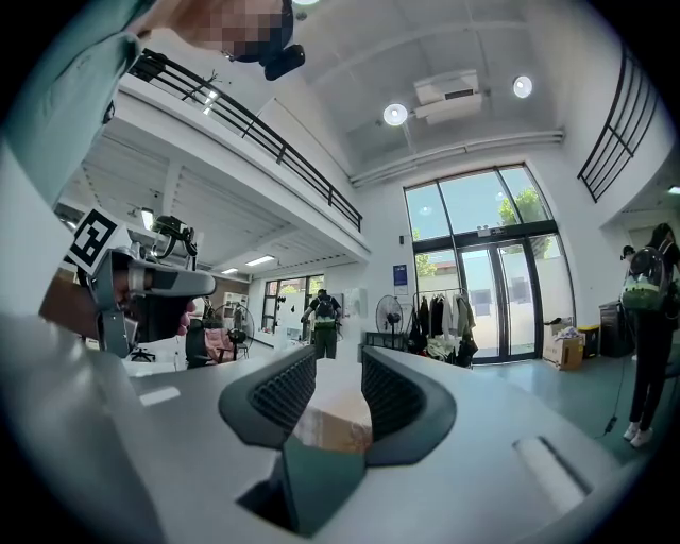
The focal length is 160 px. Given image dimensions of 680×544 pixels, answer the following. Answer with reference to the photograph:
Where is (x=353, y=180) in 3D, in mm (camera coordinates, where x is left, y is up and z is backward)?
(-359, 2507, -4137)

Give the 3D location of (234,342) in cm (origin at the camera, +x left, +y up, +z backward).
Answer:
(126.3, -88.0, -158.2)

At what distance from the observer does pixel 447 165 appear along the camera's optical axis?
3.123 metres

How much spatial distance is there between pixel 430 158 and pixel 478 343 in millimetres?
4303

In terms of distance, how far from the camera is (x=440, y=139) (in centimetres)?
314.0

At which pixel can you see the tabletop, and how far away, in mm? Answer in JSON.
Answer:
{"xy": [334, 415], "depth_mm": 457}

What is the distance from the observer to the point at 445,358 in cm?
229.0

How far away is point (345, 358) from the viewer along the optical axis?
119.49 inches

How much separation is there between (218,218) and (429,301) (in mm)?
4350

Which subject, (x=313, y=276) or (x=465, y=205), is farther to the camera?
(x=313, y=276)

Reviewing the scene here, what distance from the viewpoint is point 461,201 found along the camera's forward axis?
3.102m

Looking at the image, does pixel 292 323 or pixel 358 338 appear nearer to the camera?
pixel 358 338

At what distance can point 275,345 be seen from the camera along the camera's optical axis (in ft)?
15.226

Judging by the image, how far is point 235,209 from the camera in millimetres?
2278

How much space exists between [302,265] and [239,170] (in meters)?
3.749

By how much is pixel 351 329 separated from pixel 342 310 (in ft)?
1.741

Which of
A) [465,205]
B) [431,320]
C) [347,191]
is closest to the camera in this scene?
[431,320]

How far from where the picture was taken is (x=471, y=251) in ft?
9.269
